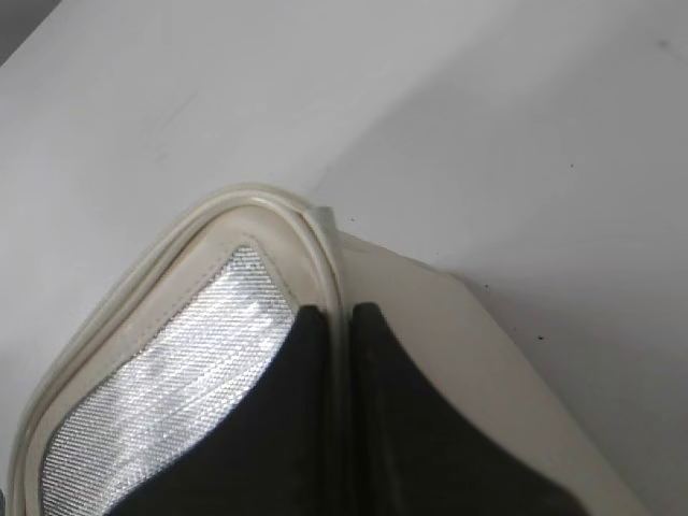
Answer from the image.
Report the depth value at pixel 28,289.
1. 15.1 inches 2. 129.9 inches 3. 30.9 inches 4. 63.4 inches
1.
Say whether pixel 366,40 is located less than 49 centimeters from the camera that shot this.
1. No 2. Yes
2.
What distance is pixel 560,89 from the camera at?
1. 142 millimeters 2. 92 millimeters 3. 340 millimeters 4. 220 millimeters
4.
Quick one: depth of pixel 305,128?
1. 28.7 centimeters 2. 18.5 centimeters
1.
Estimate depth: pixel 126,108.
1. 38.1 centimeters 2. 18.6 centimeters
1.
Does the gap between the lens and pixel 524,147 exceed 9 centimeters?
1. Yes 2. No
1.
